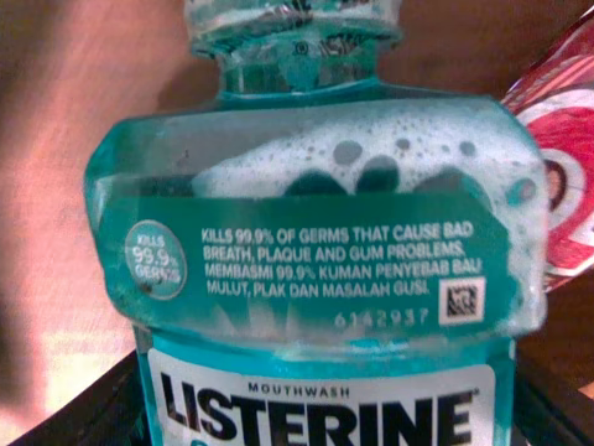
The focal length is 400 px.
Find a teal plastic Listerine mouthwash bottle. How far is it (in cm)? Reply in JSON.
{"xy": [317, 209], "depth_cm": 4.8}
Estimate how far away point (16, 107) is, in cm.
8.7
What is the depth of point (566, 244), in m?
0.072
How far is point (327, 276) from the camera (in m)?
0.049
